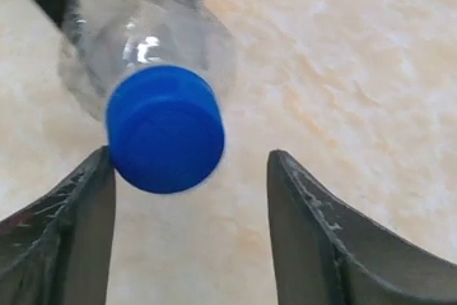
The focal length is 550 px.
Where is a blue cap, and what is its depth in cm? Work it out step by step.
Pixel: (162, 116)
Edge pixels: (154, 66), (175, 192)
Span in pixels = sqrt((175 - 154)^2 + (192 - 66)^2) = 128 px
Actual span ≈ 3.2 cm
Depth = focal length * actual span / span in pixels = 550 * 3.2 / 128 = 13.8 cm
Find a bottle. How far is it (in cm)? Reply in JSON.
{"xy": [147, 59], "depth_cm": 15.2}
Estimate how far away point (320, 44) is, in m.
0.44
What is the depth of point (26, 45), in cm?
38.2
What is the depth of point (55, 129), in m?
0.35
